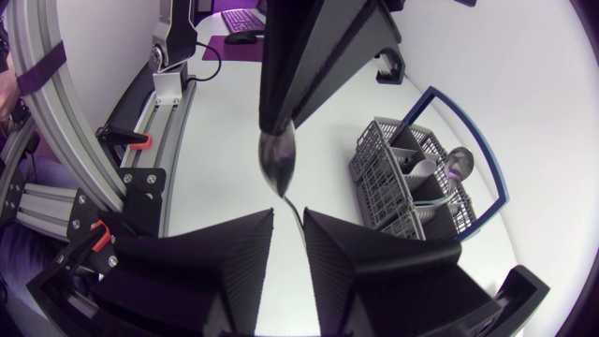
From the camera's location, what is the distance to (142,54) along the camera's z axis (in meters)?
1.66

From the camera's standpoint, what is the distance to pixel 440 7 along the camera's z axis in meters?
0.59

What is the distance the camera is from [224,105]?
0.44 meters

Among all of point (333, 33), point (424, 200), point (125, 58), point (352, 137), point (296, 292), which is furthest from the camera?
point (125, 58)

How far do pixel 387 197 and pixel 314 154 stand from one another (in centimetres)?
17.3

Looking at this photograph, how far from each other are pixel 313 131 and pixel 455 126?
2.078 ft

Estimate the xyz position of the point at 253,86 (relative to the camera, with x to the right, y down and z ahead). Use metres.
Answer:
(-0.095, -0.180, 0.512)

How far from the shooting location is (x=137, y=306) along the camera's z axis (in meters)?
0.03

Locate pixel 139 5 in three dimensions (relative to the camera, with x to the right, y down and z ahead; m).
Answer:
(-1.487, -1.504, 1.274)

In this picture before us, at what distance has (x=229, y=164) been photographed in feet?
1.14

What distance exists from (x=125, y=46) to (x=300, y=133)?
6.631ft

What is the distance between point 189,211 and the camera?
0.28 metres

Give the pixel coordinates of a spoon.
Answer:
[277,161]

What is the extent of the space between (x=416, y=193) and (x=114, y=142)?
0.49 metres

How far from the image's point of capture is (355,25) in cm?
7.5

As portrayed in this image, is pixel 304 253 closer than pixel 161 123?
Yes

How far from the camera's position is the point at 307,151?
0.41m

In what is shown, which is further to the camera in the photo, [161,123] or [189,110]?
[189,110]
